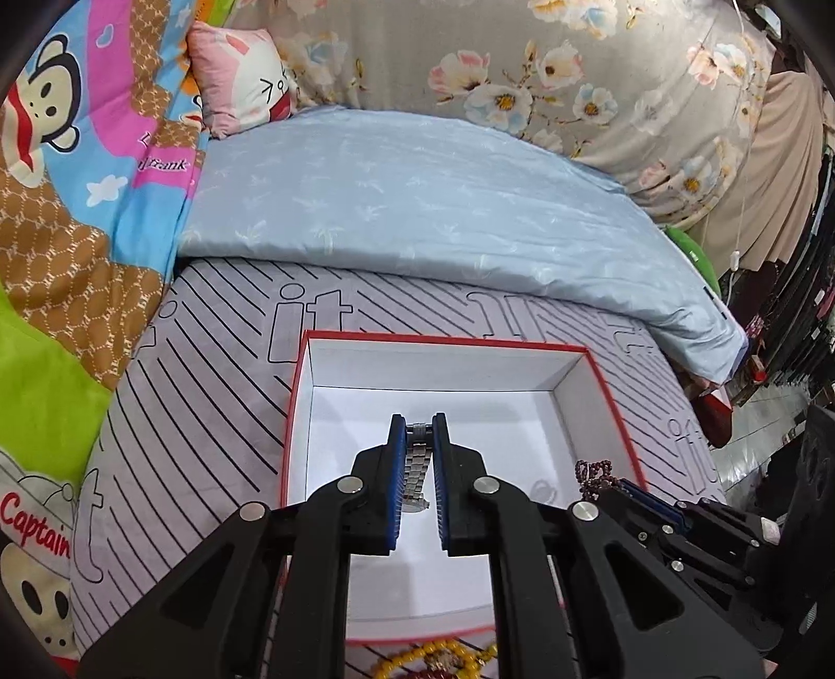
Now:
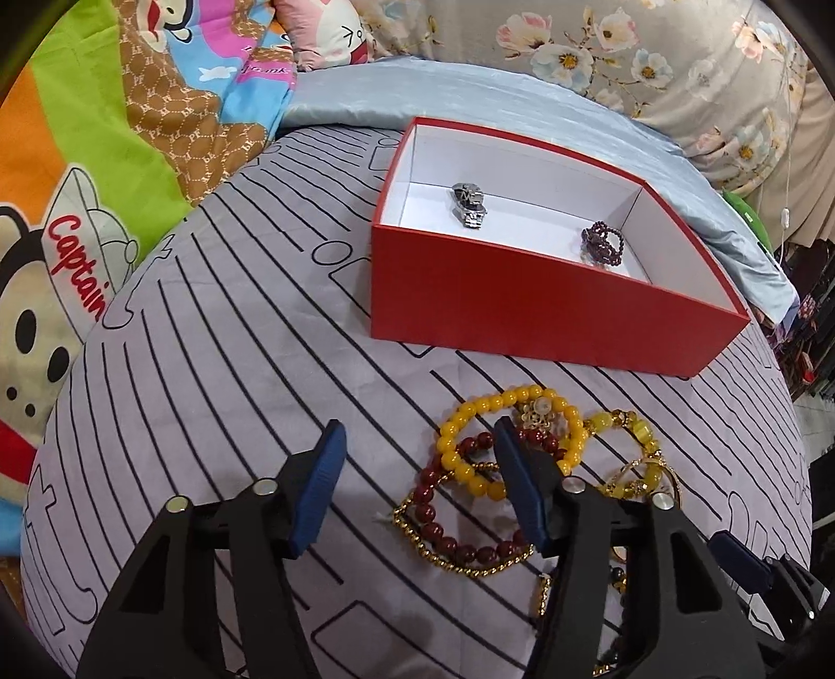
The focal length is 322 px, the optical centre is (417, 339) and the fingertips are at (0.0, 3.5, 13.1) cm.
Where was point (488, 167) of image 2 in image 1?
[399, 367]
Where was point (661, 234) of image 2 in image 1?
[590, 407]
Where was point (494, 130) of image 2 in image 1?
[402, 333]
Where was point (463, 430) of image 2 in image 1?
[388, 675]
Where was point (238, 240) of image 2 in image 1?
[158, 498]
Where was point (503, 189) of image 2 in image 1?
[417, 382]
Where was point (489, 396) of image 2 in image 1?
[403, 653]
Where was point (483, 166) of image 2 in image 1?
[393, 367]
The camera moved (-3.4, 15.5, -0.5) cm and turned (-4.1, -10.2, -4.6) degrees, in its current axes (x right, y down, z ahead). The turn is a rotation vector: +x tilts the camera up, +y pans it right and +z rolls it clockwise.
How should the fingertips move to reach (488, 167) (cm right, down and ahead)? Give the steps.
In image 1: (399, 367)
Lens distortion: too large to triangulate
Depth by eye ≈ 24.7 cm
Right of the camera ≈ 6.2 cm
Down from the camera ≈ -14.9 cm
Offset = (right, down, depth) - fingertips = (6.2, -14.9, 24.7) - (0.0, 3.5, 13.1) = (6.2, -18.4, 11.6) cm
Between the fingers? no
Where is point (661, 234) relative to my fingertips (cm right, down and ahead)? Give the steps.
In image 1: (590, 407)
Lens distortion: too large to triangulate
Depth by eye ≈ 21.0 cm
Right of the camera ≈ 21.4 cm
Down from the camera ≈ -9.1 cm
Offset = (right, down, depth) - fingertips = (21.4, -9.1, 21.0) - (0.0, 3.5, 13.1) = (21.4, -12.6, 7.9) cm
Between the fingers? no
